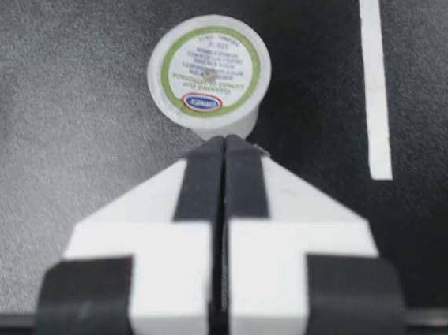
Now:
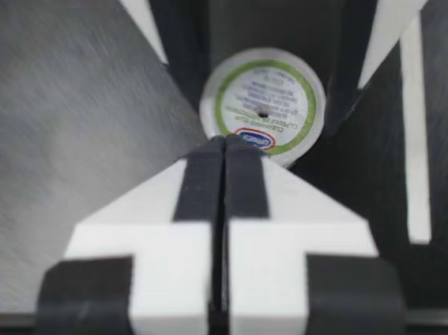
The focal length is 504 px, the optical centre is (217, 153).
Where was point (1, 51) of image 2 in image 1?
out of view
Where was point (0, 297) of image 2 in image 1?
out of view
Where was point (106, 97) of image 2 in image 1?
[65, 54]
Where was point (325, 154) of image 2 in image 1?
[286, 99]
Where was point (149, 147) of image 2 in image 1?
[110, 102]
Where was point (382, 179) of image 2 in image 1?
[343, 121]
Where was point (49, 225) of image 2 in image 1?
[11, 183]
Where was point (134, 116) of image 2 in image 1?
[94, 71]
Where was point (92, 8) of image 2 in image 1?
out of view
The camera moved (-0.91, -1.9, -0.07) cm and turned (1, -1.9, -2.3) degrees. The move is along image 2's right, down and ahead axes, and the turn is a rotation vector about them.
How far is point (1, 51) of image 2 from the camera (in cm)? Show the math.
Same point in image 1: out of view, so can't triangulate
Depth by eye ~ 26.6 cm
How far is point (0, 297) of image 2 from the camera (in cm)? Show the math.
Same point in image 1: out of view, so can't triangulate
Depth by eye ~ 22.6 cm
